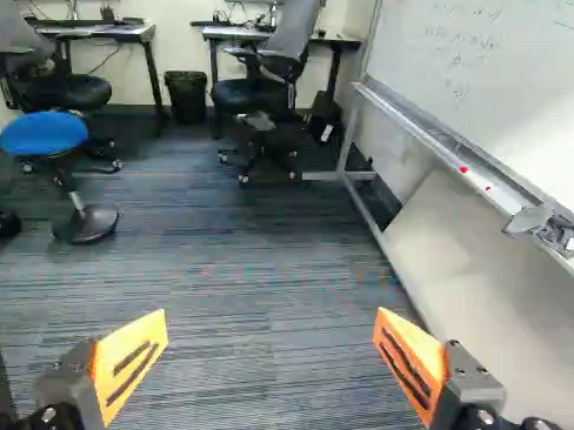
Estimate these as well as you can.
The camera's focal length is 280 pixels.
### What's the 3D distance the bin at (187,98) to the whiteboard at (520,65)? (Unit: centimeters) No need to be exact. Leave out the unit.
249

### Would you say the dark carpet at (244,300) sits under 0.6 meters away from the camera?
No.

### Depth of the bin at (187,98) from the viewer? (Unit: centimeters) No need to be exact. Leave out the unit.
266

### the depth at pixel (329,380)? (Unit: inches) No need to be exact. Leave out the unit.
38

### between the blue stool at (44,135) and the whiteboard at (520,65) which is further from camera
blue stool

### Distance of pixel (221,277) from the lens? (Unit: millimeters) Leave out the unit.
1290

